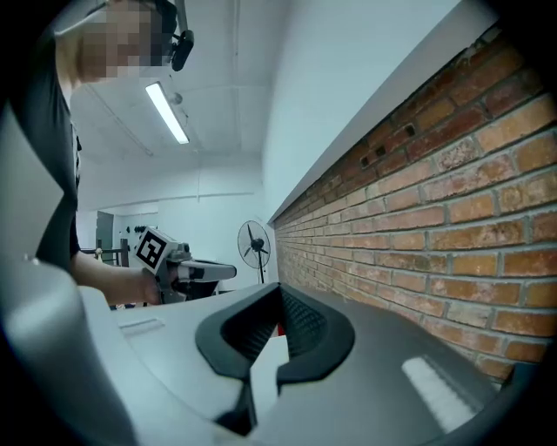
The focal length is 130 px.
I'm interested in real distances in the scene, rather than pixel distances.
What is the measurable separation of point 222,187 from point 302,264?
2.41 m

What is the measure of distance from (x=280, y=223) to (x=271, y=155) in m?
0.96

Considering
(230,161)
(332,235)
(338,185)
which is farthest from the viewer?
(230,161)

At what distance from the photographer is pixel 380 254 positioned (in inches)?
14.76

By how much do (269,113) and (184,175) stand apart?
2382 millimetres

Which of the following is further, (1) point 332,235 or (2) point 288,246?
(2) point 288,246

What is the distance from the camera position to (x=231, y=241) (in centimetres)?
258.6

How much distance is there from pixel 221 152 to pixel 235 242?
2.13 metres

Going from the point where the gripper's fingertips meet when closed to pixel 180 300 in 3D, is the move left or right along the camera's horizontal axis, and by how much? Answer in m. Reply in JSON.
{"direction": "left", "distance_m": 0.172}

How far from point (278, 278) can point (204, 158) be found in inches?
124.91

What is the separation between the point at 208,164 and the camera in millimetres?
2688

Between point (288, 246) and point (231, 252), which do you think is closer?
point (288, 246)

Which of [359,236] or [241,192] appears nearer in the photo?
[359,236]

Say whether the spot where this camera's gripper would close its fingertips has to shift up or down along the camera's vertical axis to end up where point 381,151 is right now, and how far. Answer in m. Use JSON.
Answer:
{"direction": "up", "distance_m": 0.279}

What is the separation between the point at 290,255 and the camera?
1.54m

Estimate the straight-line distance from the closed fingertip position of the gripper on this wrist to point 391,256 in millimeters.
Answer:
426

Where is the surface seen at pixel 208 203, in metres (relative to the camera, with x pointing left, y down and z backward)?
(1.545, -0.371, -2.597)

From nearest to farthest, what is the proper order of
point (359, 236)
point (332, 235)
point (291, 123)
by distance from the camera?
point (359, 236) → point (332, 235) → point (291, 123)

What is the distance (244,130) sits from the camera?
7.116 ft

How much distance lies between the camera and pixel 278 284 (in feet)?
0.34

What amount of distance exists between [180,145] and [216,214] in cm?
189.1

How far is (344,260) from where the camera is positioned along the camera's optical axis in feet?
1.88

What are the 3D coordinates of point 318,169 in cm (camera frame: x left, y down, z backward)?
(-17.6, -24.1, -58.1)

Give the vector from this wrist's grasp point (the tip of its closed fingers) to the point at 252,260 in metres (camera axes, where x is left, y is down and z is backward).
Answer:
(0.466, 0.619, -2.059)

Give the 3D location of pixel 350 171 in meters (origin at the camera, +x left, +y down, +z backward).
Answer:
(-0.296, -0.210, -0.500)

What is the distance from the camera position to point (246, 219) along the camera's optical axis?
270.3cm

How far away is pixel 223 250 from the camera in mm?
2535
